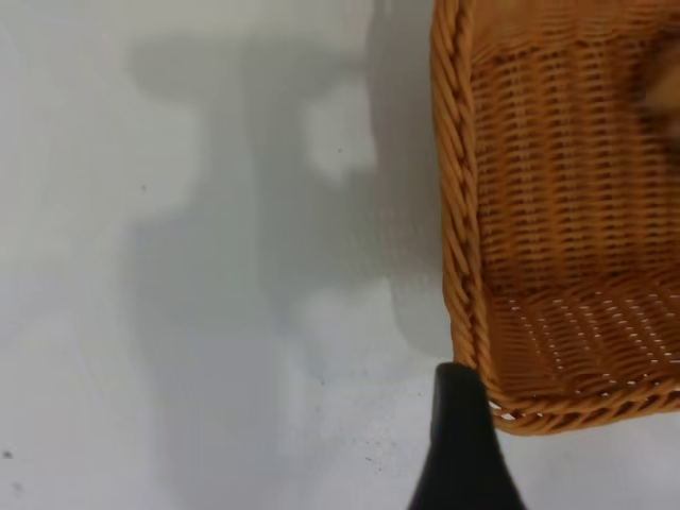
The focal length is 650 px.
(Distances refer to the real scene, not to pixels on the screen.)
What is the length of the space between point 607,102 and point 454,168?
0.415 ft

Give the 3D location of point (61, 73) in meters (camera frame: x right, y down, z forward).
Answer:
(-0.138, -0.091, 0.317)

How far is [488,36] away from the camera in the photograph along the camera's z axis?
0.32 metres

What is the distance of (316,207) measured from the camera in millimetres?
347

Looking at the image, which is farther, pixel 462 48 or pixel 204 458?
pixel 204 458

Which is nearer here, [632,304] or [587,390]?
[587,390]

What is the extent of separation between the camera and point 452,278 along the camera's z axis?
0.28 metres

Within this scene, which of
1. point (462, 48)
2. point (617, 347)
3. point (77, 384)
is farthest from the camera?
point (77, 384)

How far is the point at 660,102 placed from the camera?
33.8 centimetres

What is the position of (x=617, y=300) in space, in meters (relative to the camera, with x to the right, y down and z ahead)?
(0.143, 0.020, 0.347)

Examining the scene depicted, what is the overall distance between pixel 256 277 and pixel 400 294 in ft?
0.26

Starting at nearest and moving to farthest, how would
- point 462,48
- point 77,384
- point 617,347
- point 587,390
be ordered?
point 462,48 → point 587,390 → point 617,347 → point 77,384

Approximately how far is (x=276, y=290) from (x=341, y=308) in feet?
0.12

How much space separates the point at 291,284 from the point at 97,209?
10.6 cm

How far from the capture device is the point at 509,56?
0.33 meters

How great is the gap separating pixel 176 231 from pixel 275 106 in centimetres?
8.2

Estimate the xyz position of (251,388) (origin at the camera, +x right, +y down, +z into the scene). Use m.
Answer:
(-0.053, 0.070, 0.360)

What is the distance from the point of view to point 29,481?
35.2 centimetres

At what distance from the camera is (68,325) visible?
0.34m

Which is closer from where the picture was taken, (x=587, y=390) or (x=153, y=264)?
(x=587, y=390)

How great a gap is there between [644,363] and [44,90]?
313 mm

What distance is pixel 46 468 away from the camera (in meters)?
0.35

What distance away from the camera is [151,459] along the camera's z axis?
36.0 cm
